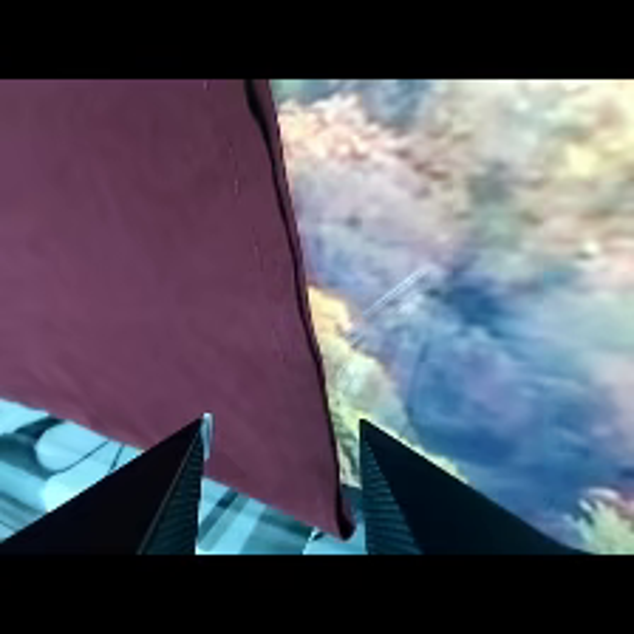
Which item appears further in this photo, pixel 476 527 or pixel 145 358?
pixel 145 358

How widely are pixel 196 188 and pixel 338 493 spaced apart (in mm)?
123

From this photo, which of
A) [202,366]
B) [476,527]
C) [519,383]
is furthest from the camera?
[202,366]

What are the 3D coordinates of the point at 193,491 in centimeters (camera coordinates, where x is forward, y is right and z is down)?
(18.0, -2.3, 3.9)

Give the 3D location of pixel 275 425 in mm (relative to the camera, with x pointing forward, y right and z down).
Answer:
(247, 0, 28)

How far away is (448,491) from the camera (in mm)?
147

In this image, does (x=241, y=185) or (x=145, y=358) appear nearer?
(x=241, y=185)

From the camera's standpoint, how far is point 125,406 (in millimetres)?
324

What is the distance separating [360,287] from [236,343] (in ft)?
0.197

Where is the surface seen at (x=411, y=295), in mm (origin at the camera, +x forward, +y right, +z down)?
(192, 40, -17)

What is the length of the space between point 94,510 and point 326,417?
0.109m

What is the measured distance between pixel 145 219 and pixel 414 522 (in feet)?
0.526

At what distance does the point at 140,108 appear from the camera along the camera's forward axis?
0.228 meters

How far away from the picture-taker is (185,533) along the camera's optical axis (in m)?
0.174

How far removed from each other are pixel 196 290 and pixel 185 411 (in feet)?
0.213

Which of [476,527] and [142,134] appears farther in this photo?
[142,134]

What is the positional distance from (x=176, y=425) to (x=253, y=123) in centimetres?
14.7

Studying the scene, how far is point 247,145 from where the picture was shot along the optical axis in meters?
0.202

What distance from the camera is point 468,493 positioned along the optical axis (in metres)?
0.146

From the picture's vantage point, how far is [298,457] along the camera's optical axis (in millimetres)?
246

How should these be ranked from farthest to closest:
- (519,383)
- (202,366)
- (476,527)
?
(202,366) → (519,383) → (476,527)

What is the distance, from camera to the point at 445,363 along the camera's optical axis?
0.638 ft

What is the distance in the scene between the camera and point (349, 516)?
249mm
